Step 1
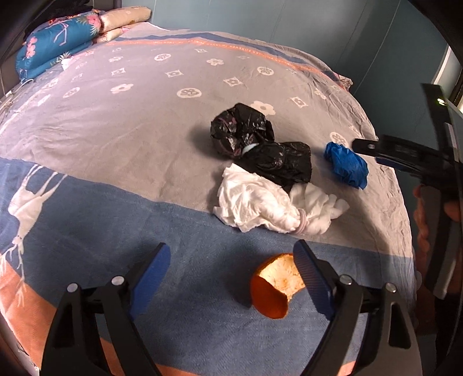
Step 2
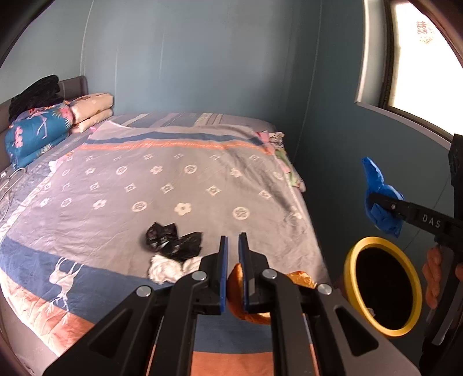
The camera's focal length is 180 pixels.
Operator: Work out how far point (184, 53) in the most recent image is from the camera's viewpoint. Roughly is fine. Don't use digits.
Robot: one hundred twenty-four centimetres
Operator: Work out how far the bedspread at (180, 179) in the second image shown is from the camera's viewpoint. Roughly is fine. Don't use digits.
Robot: fifty-seven centimetres
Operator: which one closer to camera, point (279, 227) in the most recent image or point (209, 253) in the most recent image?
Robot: point (209, 253) in the most recent image
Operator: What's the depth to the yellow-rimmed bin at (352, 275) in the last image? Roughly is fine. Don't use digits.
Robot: twenty-five centimetres
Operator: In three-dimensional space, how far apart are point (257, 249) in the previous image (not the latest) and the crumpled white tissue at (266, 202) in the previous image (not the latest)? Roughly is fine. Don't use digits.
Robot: four centimetres
